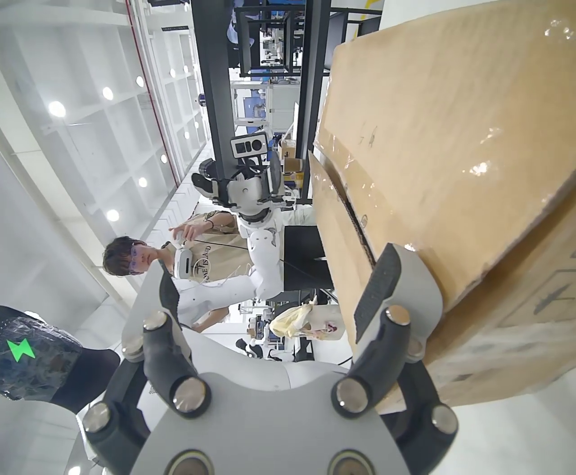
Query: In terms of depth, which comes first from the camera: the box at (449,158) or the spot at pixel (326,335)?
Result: the box at (449,158)
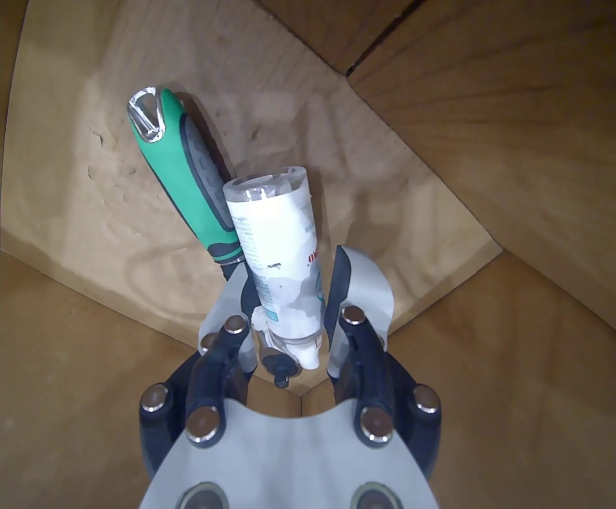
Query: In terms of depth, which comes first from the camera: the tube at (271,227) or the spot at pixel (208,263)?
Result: the tube at (271,227)
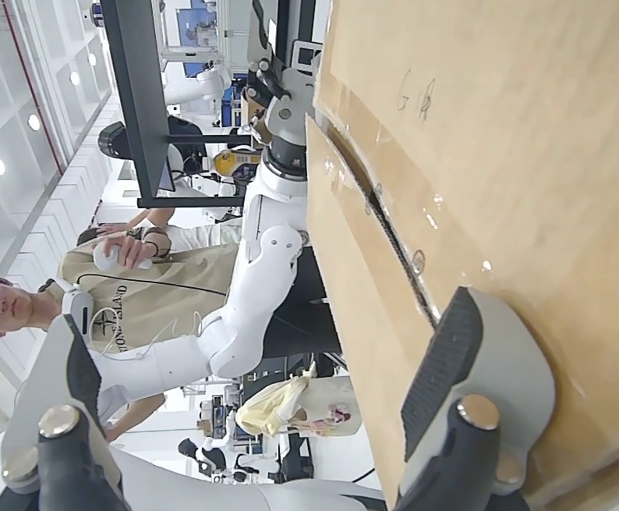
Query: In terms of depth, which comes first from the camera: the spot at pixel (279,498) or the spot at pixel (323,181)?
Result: the spot at pixel (323,181)
